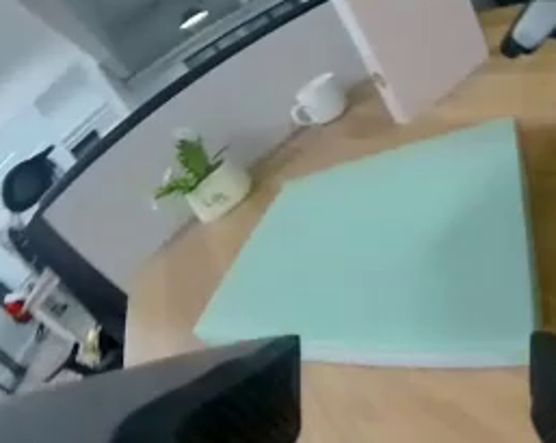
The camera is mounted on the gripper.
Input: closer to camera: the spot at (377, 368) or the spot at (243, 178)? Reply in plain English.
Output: The spot at (377, 368), it seems.
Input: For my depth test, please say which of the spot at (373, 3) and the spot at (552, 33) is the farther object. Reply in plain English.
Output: The spot at (373, 3) is farther.
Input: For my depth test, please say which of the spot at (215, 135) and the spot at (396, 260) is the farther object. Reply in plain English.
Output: That's the spot at (215, 135).
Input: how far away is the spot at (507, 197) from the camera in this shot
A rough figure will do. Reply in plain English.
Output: About 189 millimetres.
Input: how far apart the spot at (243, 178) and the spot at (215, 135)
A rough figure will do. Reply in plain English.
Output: Around 156 millimetres, point to point.
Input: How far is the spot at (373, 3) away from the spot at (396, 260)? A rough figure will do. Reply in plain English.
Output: That's roughly 372 millimetres.
